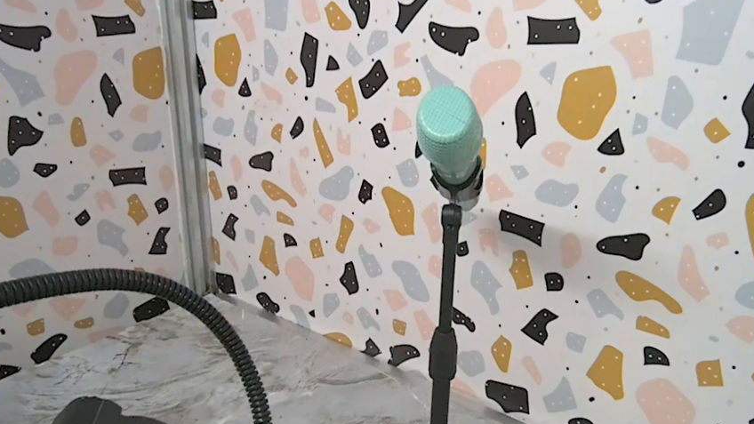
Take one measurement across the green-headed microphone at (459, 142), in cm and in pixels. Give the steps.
Physical size ≈ 4.4 cm
Endpoints: (419, 146), (484, 141)
Size in the image = √((484 - 419)² + (146 - 141)²) = 65 px
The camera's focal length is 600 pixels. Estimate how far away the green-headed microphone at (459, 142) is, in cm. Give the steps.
Distance from the camera = focal length · physical size / size in the image = 600 · 4.4 / 65 = 40.6 cm
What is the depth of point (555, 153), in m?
0.603
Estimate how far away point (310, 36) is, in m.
0.733
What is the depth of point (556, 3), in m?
0.565
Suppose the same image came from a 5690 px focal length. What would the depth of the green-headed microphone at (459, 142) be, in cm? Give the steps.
Distance from the camera = focal length · physical size / size in the image = 5690 · 4.4 / 65 = 385.2 cm
